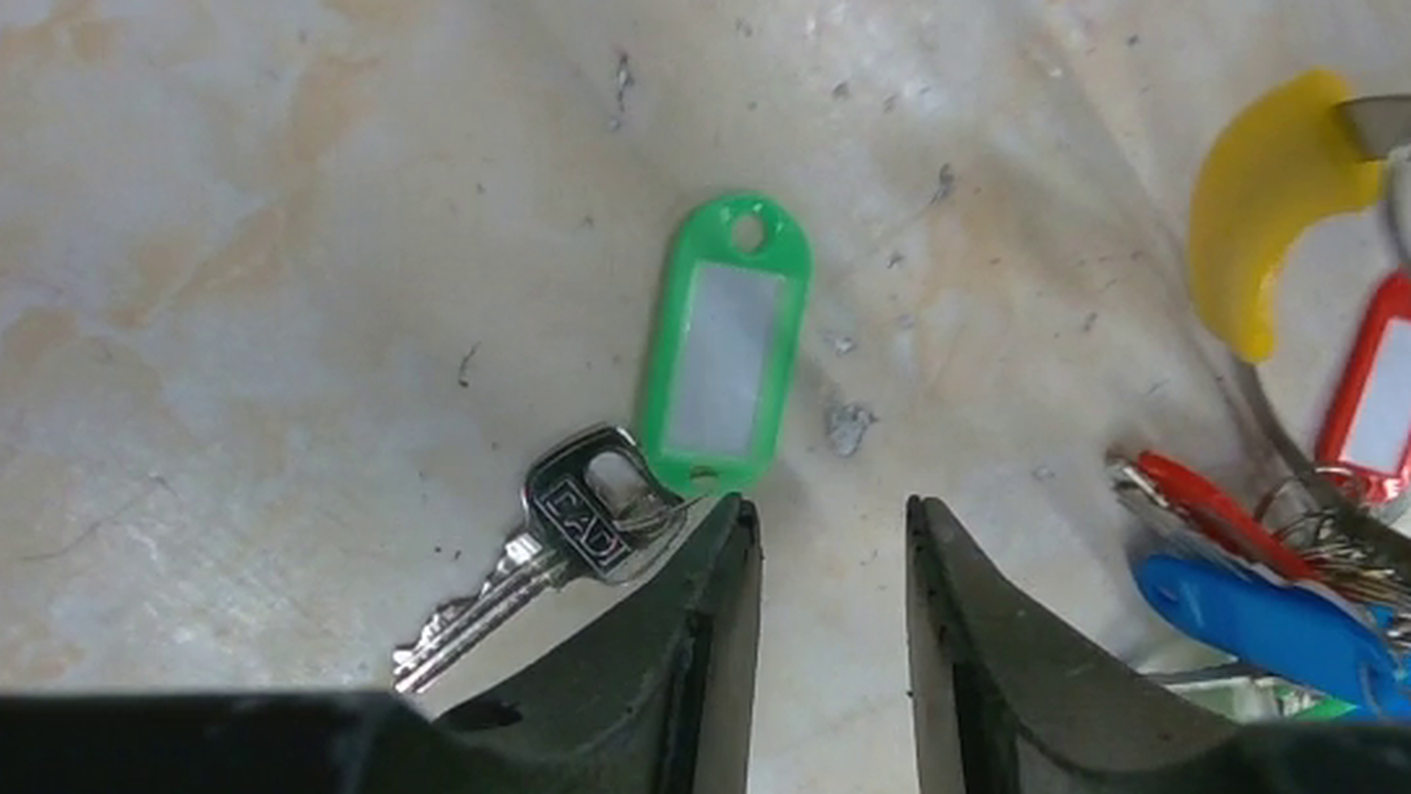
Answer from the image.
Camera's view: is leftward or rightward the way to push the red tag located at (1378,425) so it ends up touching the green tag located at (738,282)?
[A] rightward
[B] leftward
[B] leftward

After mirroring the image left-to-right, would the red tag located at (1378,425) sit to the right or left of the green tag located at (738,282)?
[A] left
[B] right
[A] left

